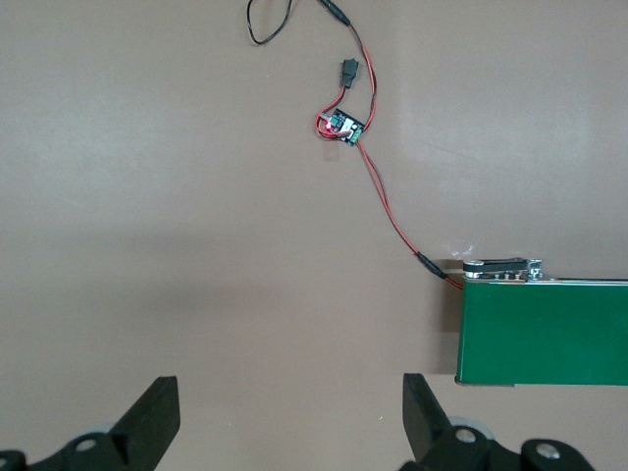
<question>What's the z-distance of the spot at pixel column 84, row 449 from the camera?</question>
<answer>around 10 cm</answer>
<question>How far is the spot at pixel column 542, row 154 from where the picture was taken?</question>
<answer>around 56 cm</answer>
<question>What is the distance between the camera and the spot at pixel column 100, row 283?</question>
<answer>around 59 cm</answer>
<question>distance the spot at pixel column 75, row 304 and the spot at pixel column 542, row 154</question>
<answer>around 76 cm</answer>
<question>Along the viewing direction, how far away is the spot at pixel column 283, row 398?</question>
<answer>around 62 cm</answer>
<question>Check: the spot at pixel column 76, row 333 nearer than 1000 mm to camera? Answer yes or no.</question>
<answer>yes</answer>
